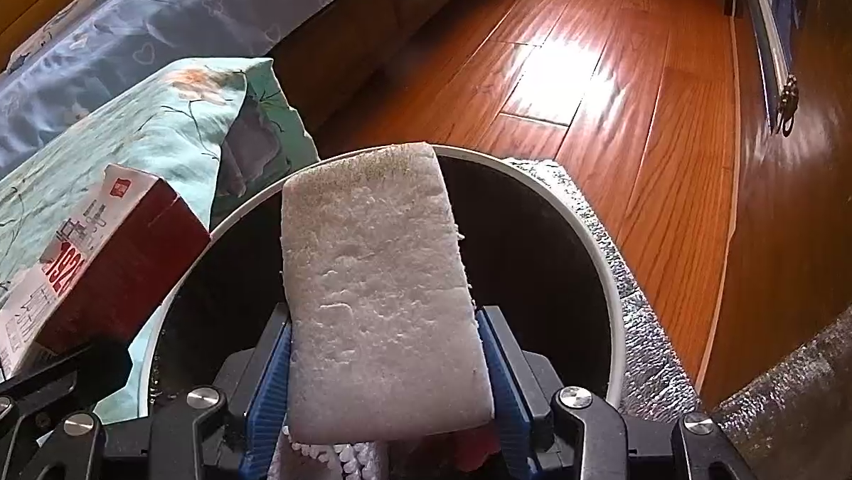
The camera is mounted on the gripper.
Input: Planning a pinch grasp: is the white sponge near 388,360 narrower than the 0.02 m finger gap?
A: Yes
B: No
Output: B
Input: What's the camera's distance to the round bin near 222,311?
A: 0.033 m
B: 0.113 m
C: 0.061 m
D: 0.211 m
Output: D
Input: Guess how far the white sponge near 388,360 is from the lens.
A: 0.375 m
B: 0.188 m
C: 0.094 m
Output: C
